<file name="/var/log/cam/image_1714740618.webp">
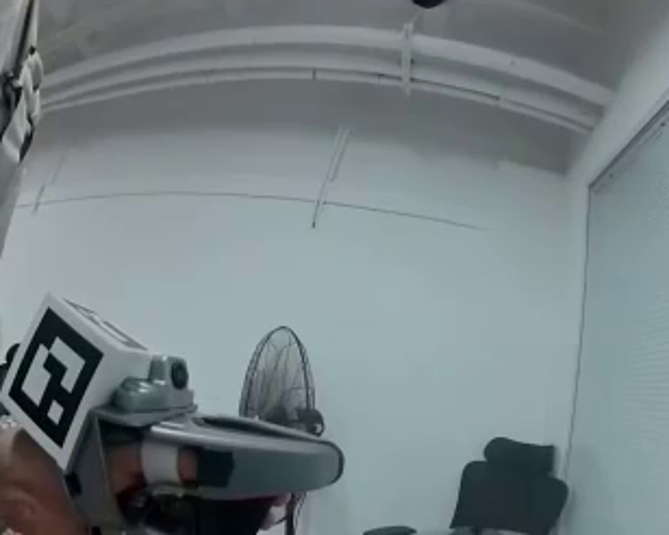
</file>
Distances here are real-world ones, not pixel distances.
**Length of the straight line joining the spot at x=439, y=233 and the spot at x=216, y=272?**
1.22 m

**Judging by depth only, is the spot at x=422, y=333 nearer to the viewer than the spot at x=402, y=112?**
Yes

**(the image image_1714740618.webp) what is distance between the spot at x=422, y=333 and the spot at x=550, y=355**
0.67 m

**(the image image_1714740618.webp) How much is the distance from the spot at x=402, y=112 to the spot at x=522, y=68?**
0.83 m

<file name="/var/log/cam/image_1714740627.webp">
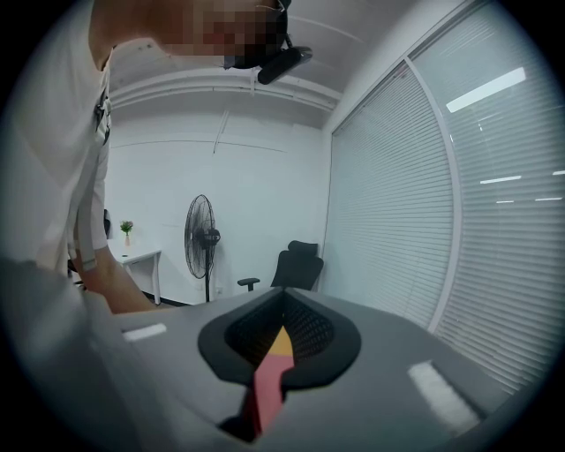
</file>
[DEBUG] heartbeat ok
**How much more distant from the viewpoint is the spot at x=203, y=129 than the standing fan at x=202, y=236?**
0.25 m

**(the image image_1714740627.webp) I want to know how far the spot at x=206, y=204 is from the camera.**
1.35 m

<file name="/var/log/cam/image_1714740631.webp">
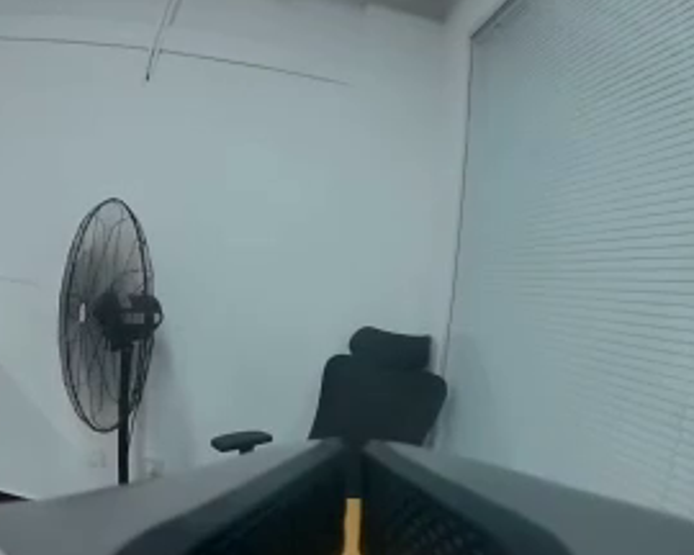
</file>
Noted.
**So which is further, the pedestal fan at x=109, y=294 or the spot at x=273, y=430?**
The spot at x=273, y=430

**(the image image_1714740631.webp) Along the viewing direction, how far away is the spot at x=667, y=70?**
0.61 m

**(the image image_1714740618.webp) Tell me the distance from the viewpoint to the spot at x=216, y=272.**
1.95 m

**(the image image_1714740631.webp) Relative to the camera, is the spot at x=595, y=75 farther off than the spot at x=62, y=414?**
No

